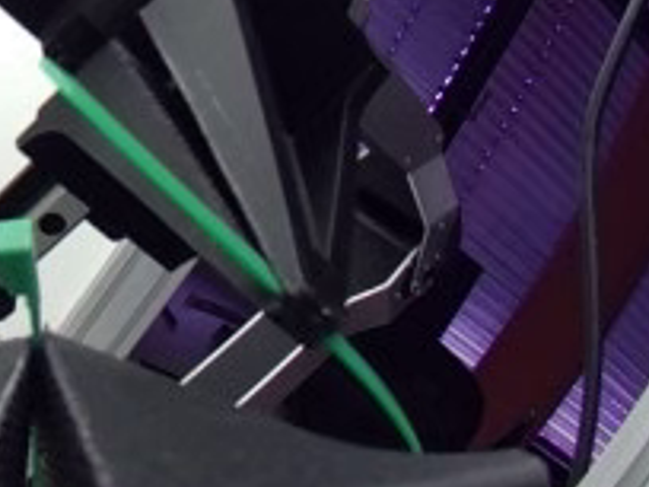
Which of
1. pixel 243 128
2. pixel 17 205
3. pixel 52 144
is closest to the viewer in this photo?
pixel 243 128

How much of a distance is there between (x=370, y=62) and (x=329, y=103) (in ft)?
0.043

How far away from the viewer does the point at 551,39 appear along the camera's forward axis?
274.1 cm

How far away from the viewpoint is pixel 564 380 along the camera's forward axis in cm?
227.4

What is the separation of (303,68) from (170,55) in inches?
1.37

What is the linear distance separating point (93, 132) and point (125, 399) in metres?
0.070

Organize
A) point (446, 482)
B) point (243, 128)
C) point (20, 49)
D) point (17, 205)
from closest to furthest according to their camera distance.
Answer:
1. point (446, 482)
2. point (243, 128)
3. point (17, 205)
4. point (20, 49)

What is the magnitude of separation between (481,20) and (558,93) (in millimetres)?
431

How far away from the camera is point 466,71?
264.8 centimetres

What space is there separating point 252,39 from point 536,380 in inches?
93.46

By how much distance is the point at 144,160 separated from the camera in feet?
0.379

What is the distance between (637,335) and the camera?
2925 mm

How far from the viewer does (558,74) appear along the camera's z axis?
278.2 cm

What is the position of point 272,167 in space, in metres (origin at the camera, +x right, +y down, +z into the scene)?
(-0.008, -0.011, 0.103)

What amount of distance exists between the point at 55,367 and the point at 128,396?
0.015 m

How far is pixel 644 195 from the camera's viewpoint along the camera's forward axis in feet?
7.783

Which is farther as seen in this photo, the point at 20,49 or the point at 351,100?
the point at 20,49

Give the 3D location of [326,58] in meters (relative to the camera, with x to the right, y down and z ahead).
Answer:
(0.001, -0.039, 0.152)

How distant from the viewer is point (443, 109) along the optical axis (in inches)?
104.40

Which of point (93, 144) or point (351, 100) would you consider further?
point (351, 100)

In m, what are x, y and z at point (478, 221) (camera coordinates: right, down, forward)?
(0.617, -0.072, 2.816)

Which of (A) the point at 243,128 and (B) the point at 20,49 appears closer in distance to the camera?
(A) the point at 243,128

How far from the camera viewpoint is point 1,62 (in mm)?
698
